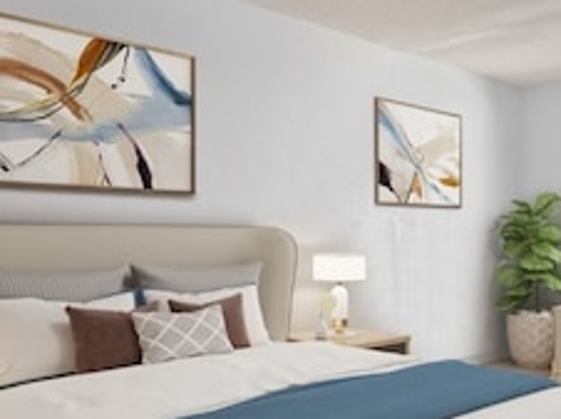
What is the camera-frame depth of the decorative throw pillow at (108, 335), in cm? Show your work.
Edge pixels: (72, 340), (139, 340)
Real size across the line of sight ≈ 28.2 cm
Size in pixels = 139 − 72 = 67 px
Focal length ≈ 690 px
Distance from the camera = focal length × real size ÷ size in pixels = 690 × 28.2 ÷ 67 = 290.4 cm
